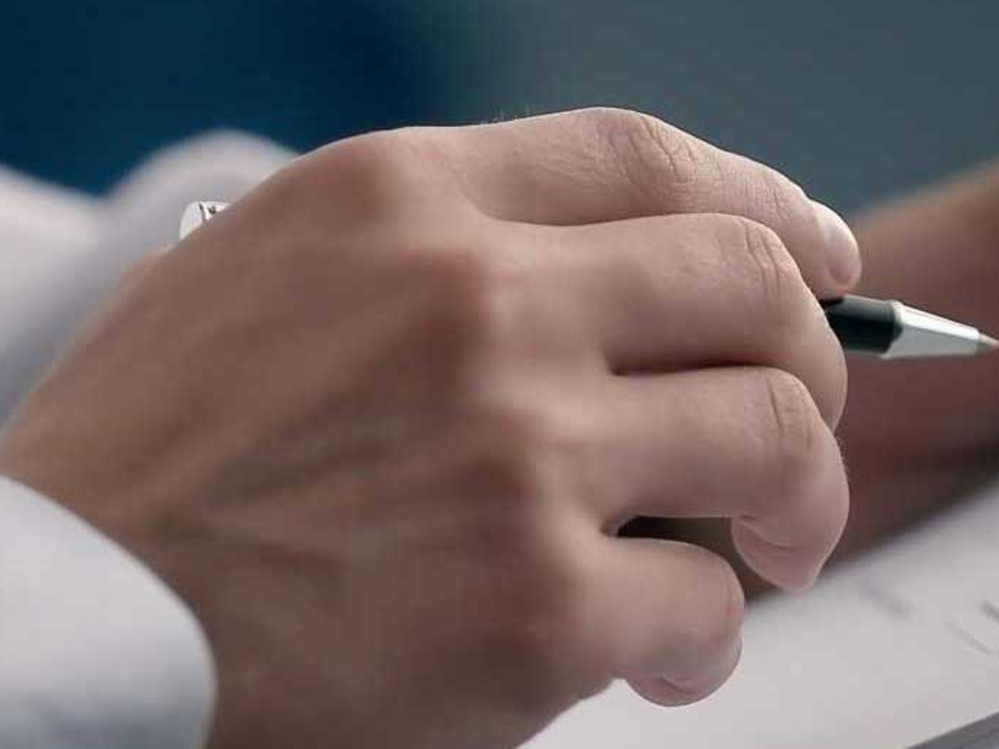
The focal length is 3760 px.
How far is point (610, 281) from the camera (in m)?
0.56
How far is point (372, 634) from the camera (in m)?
0.53
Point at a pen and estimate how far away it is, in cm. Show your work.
Position in the image: (842, 319)
Endpoints: (178, 215), (989, 349)
Span in the image = √((989 − 178)² + (349 − 215)²) = 822 px
Physical span ≈ 13.3 cm
Depth = focal length × physical span / span in the image = 3760 × 13.3 / 822 = 60.8 cm
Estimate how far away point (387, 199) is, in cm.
56.4
